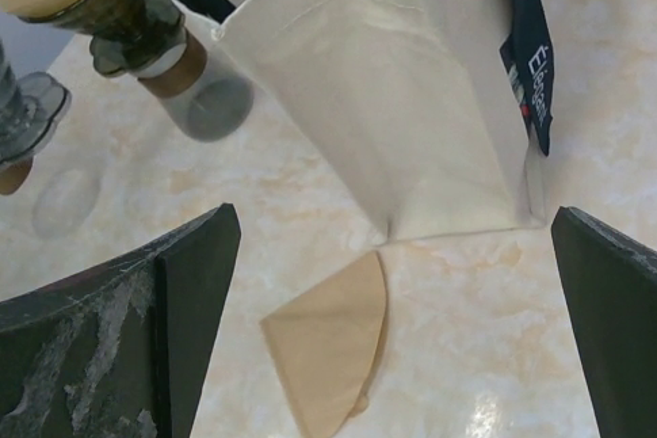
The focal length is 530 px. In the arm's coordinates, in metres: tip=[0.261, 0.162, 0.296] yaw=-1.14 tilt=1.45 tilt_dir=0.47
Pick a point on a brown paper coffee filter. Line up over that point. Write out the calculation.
Brown paper coffee filter: at (325, 335)
Where the gripper would land: (509, 381)
Offset right in the picture ≈ -0.145 m
Offset up in the picture ≈ 0.040 m
Picture right, in the arm's axes = (cos(yaw), sin(yaw)) = (cos(-1.14), sin(-1.14)) = (0.418, -0.909)
Picture up, in the arm's axes = (-sin(yaw), cos(yaw)) = (0.909, 0.418)
Move = offset right × picture right + offset up × picture up = -0.145 × (0.418, -0.909) + 0.040 × (0.909, 0.418) = (-0.024, 0.149) m
New position = tip + move = (0.261, 0.162) + (-0.024, 0.149) = (0.237, 0.311) m
Length of the move = √((-0.024)² + 0.149²) = 0.151 m
Lined up before the move (within 0.02 m)? 0.151 ≥ 0.02, so no
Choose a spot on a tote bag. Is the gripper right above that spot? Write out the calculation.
Tote bag: at (377, 54)
Where the gripper would land: (509, 381)
Offset right in the picture ≈ -0.043 m
Offset up in the picture ≈ 0.154 m
Picture right, in the arm's axes = (cos(yaw), sin(yaw)) = (cos(-1.14), sin(-1.14)) = (0.418, -0.909)
Picture up, in the arm's axes = (-sin(yaw), cos(yaw)) = (0.909, 0.418)
Move = offset right × picture right + offset up × picture up = -0.043 × (0.418, -0.909) + 0.154 × (0.909, 0.418) = (0.122, 0.103) m
New position = tip + move = (0.261, 0.162) + (0.122, 0.103) = (0.383, 0.265) m
Length of the move = √(0.122² + 0.103²) = 0.160 m
Lined up (within 0.02 m)? 0.160 ≥ 0.02, so no
